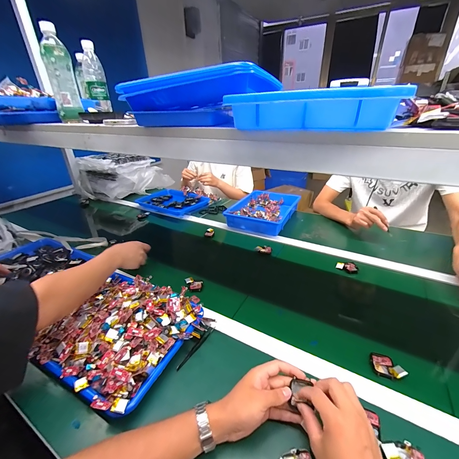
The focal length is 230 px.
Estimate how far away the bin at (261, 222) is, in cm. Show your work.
Edge pixels: (227, 209), (291, 217)
Real size across the line of sight ≈ 29.7 cm
Size in the image = √((291 - 227)² + (217 - 209)²) = 64 px
Distance = focal length × real size / size in the image = 230 × 29.7 / 64 = 106.7 cm
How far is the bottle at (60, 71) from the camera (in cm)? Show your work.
Edge pixels: (45, 20), (76, 122)
Real size across the line of sight ≈ 27.9 cm
Size in the image = √((76 - 45)² + (122 - 20)²) = 107 px
Distance = focal length × real size / size in the image = 230 × 27.9 / 107 = 60.0 cm
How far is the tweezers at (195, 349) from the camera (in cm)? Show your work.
Edge pixels: (211, 327), (178, 371)
Real size across the line of sight ≈ 11.5 cm
Size in the image = √((211 - 178)² + (371 - 327)²) = 55 px
Distance = focal length × real size / size in the image = 230 × 11.5 / 55 = 48.1 cm
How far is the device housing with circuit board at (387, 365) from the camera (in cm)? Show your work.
Edge pixels: (370, 353), (401, 378)
Real size across the line of sight ≈ 7.6 cm
Size in the image = √((401 - 370)² + (378 - 353)²) = 40 px
Distance = focal length × real size / size in the image = 230 × 7.6 / 40 = 43.7 cm
